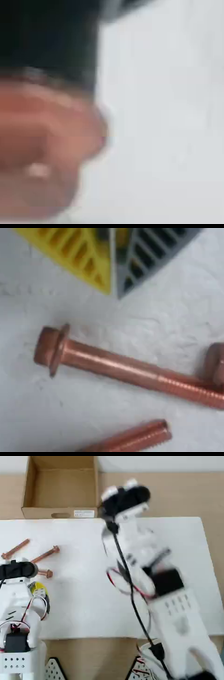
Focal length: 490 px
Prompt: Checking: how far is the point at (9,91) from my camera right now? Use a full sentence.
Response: The camera's distance to the point at (9,91) comes out to 0.092 meters.

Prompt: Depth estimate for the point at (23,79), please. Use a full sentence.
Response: The camera sees the point at (23,79) at a depth of 0.092 meters.

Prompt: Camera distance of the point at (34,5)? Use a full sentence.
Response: The range from the camera to the point at (34,5) is 0.098 meters.

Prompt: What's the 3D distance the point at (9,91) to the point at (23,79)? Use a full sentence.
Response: Measured in 3D, the distance from the point at (9,91) to the point at (23,79) is 0.004 meters.

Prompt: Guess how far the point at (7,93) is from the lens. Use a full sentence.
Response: By my estimate, the point at (7,93) is 0.093 meters from the camera.

